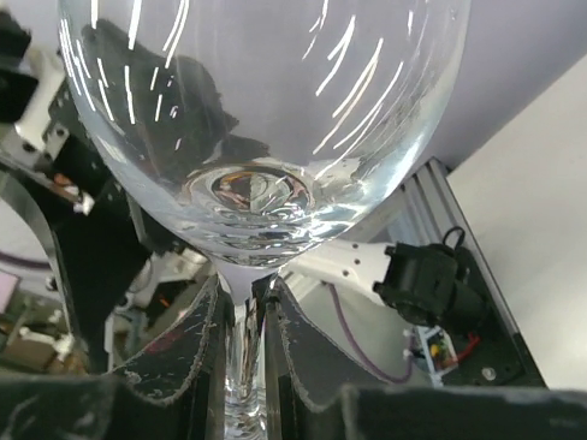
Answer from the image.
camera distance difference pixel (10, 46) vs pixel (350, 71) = 16.4 cm
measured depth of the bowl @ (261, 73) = 9.0 cm
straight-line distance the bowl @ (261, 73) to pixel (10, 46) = 24.0 cm
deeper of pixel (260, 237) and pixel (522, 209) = pixel (522, 209)
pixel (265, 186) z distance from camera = 10.3 cm
